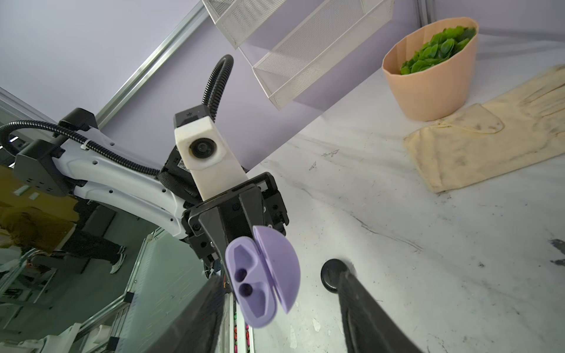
If this photo were cropped to just its left half, would most of the beige glove survive the crop?
=> no
To get the beige glove out of the picture by the shortest sideways route, do I slide it left or right?
=> right
